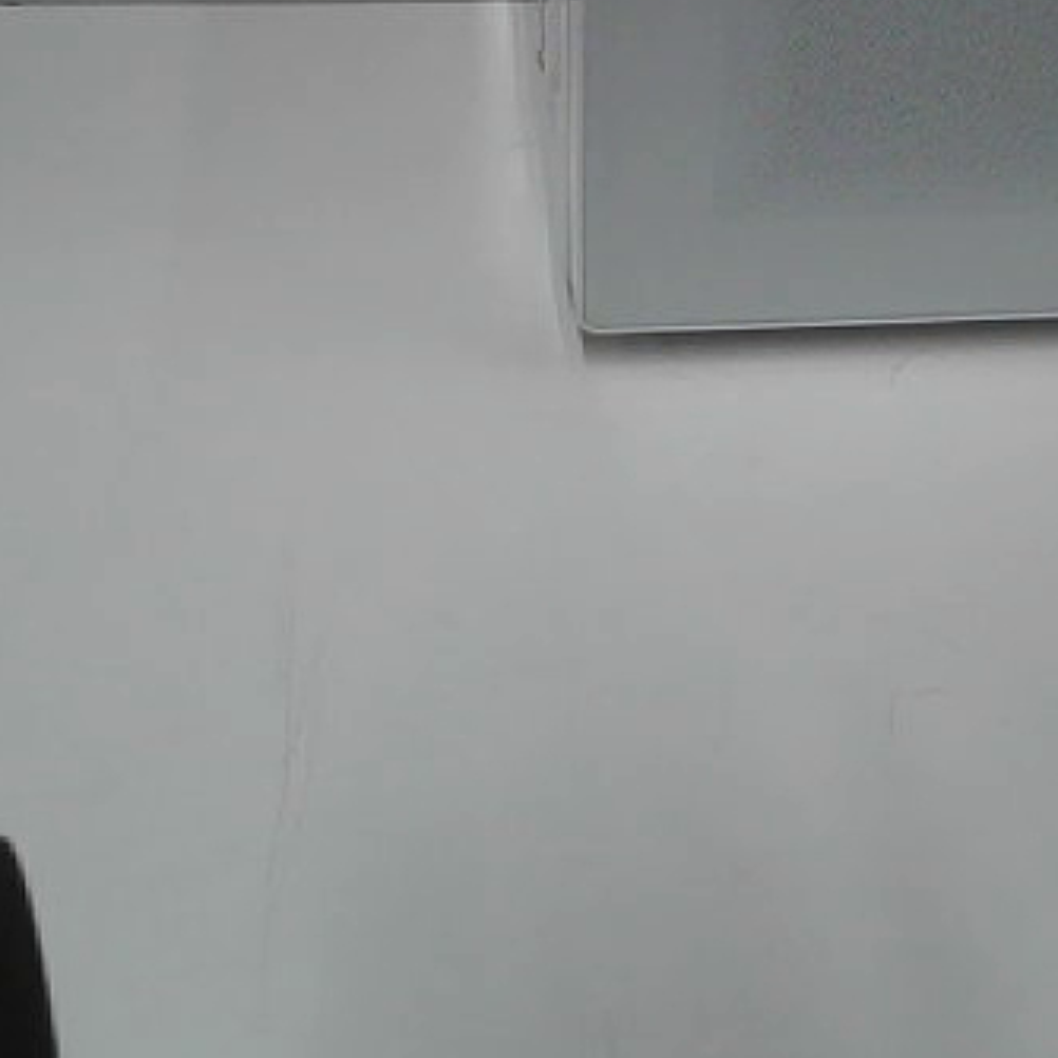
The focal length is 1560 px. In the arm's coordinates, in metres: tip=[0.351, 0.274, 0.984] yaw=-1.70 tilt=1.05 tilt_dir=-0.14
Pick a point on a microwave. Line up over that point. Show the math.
Microwave: at (866, 83)
Spot straight below the gripper: below the image
Error right in the image ≈ 0.063 m
Error up in the image ≈ 0.351 m
Image right, in the arm's axes = (cos(yaw), sin(yaw)) = (cos(-1.70), sin(-1.70)) = (-0.129, -0.992)
Image up, in the arm's axes = (-sin(yaw), cos(yaw)) = (0.992, -0.129)
Move = error right * image right + error up * image up = 0.063 * (-0.129, -0.992) + 0.351 * (0.992, -0.129) = (0.340, -0.108) m
Goal = tip + move = (0.351, 0.274) + (0.340, -0.108) = (0.691, 0.166) m
Distance to move = sqrt(0.340^2 + (-0.108)^2) = 0.357 m
Lined up already (within 0.02 m)? 0.357 >= 0.02, so no
